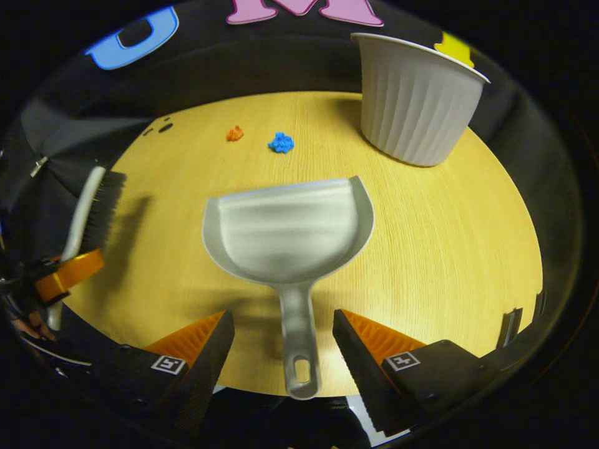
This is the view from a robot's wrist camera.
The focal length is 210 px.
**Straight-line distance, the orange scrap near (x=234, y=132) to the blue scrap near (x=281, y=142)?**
A straight line from the orange scrap near (x=234, y=132) to the blue scrap near (x=281, y=142) would be 11.9 cm long.

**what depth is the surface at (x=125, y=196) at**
Along the camera's viewing axis, the surface at (x=125, y=196) is 31.4 cm out.

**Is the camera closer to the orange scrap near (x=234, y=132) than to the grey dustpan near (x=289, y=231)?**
no

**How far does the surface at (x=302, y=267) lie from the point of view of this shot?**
From the viewpoint of this photo, the surface at (x=302, y=267) is 21.9 cm away.

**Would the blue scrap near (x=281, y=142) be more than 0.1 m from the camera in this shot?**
yes

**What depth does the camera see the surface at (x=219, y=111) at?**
The range from the camera to the surface at (x=219, y=111) is 44.9 cm.

